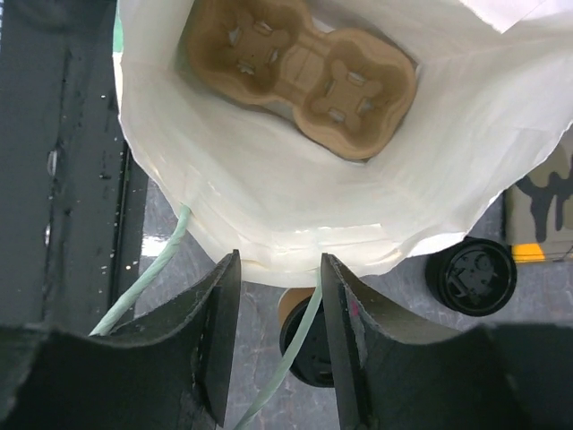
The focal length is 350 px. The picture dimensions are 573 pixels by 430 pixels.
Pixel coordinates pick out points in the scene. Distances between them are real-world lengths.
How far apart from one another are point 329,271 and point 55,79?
34.8 centimetres

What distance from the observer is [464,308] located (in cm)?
39.8

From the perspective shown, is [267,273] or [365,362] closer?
[365,362]

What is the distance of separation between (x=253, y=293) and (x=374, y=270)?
0.25 m

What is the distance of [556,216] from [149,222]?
0.48 meters

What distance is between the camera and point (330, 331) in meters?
0.12

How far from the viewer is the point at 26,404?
3.2 centimetres

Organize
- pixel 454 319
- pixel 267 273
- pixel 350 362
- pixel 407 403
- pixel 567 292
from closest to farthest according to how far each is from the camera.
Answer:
pixel 407 403
pixel 350 362
pixel 267 273
pixel 454 319
pixel 567 292

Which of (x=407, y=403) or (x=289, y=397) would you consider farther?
(x=289, y=397)

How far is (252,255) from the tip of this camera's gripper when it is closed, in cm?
2.4

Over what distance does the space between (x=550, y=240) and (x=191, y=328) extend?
1.640 feet

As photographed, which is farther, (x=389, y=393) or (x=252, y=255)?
(x=252, y=255)

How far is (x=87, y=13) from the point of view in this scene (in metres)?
0.33

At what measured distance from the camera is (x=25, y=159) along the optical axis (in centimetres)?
33.3

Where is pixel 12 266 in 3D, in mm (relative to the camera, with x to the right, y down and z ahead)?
(-267, 50, 340)

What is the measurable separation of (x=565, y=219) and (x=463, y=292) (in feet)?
0.54

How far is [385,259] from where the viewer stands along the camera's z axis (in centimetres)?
17.2

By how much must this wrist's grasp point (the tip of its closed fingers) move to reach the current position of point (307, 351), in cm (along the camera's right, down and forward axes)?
(2.2, 9.8, 15.6)

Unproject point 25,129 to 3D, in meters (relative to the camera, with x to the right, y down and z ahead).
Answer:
(-0.248, -0.082, 0.331)

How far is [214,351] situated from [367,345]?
0.144ft

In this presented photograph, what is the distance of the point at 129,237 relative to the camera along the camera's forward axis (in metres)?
0.36

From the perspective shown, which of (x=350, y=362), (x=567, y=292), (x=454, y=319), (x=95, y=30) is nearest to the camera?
(x=350, y=362)

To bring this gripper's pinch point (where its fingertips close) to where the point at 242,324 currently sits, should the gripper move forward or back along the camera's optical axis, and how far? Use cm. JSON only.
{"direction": "forward", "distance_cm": 24.8}

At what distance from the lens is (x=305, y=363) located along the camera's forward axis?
30.7 centimetres

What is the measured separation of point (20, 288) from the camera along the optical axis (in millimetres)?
343

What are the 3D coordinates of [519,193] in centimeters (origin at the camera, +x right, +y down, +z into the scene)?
(29.0, -2.8, 42.8)

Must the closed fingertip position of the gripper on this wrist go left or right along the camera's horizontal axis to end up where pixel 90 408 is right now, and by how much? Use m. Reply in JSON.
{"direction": "left", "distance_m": 0.022}
